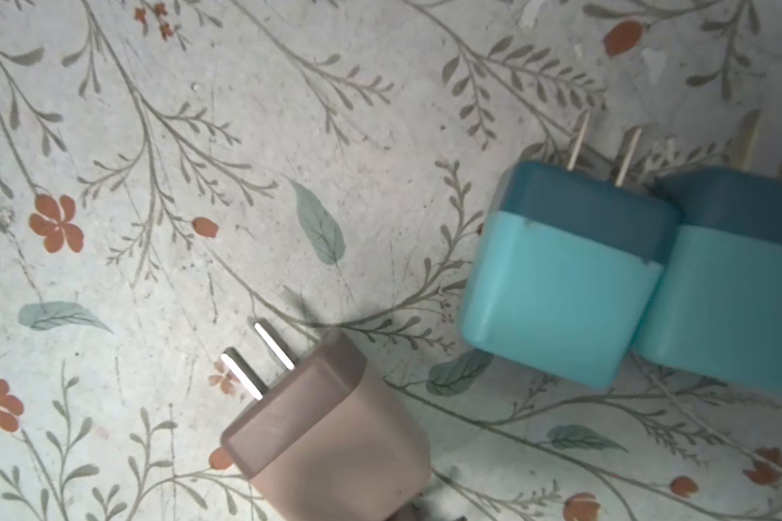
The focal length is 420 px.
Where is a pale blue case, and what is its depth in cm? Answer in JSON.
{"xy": [576, 239], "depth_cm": 9.9}
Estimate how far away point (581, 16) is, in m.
0.117
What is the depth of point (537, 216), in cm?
9.9
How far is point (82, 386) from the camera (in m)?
0.141
